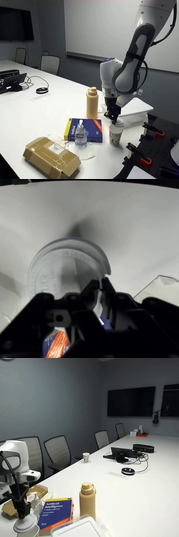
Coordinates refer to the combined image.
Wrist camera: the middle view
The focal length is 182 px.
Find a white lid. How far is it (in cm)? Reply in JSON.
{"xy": [58, 274], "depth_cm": 19.5}
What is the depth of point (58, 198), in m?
0.316
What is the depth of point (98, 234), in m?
0.322
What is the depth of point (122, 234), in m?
0.319
